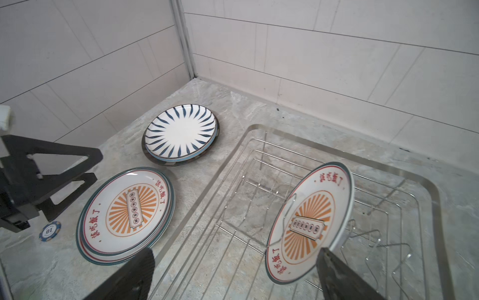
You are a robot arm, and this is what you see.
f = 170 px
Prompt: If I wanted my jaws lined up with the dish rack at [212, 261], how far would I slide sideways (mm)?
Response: 39 mm left, more or less.

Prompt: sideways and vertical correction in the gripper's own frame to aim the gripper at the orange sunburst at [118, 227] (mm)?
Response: You'd move 243 mm left and 193 mm down.

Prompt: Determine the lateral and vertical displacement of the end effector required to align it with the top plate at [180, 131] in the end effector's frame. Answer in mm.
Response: Go 154 mm left and 64 mm down.

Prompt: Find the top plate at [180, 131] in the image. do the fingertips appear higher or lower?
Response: In the image, the fingertips appear lower than the top plate at [180, 131].

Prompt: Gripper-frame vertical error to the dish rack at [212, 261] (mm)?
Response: You'd move 212 mm down.

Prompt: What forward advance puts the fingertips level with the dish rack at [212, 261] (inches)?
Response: 5.4 in more.

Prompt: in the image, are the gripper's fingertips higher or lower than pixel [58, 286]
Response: The gripper's fingertips are higher in the image.

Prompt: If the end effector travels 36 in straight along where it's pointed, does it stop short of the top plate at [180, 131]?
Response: Nope

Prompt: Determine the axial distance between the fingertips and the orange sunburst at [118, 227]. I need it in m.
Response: I'd say 0.195 m.

